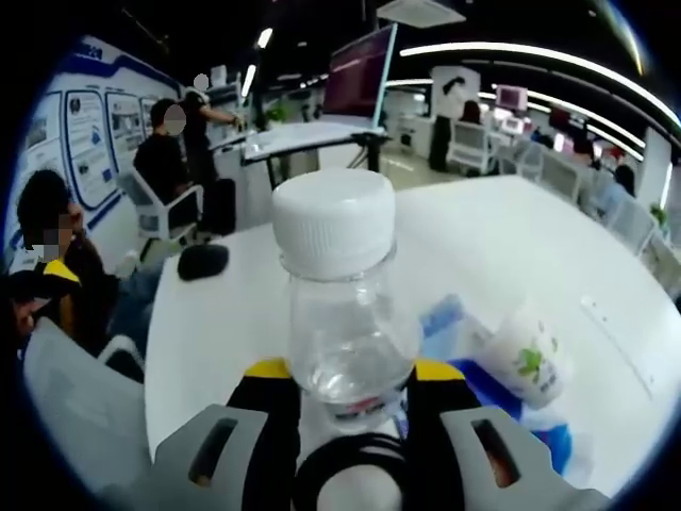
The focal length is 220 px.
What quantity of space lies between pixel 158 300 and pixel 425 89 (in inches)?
205.28

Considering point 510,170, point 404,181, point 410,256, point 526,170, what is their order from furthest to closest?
point 404,181
point 510,170
point 526,170
point 410,256

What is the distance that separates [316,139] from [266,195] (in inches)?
54.52

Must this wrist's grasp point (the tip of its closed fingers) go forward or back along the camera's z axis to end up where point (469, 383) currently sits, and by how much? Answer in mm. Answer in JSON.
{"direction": "forward", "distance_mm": 28}

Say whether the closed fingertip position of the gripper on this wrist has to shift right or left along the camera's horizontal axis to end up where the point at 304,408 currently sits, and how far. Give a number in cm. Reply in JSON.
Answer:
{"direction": "left", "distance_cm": 5.0}

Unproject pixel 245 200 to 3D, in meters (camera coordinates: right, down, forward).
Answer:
(-0.793, -0.446, 1.533)

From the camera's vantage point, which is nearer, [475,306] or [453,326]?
[453,326]

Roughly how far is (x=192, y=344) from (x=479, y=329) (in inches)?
12.45

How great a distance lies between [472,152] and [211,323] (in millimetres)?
2658

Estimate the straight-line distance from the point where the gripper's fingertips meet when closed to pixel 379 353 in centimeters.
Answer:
6.3

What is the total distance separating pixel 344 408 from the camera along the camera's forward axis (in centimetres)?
7.4

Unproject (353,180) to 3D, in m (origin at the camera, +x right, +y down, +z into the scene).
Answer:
(0.001, -0.023, 0.062)

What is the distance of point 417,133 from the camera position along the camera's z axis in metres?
3.602

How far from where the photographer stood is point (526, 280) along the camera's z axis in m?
0.263

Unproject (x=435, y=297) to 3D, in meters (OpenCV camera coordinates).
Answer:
(0.101, 0.045, 0.253)

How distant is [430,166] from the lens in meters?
3.179

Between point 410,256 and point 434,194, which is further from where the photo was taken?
point 434,194

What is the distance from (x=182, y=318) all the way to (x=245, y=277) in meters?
0.110

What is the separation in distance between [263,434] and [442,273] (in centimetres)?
28.3

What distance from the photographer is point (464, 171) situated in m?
2.554

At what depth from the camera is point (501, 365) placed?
13.4 cm

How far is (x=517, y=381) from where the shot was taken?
12.0 cm

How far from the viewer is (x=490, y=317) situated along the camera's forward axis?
0.728 ft

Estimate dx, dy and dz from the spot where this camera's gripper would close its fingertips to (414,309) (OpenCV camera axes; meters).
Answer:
(0.060, 0.000, 0.114)

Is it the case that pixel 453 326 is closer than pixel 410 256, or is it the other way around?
pixel 453 326

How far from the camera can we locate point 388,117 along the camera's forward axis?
4187mm

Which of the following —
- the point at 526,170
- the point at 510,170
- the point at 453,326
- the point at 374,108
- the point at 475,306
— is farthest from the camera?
the point at 510,170
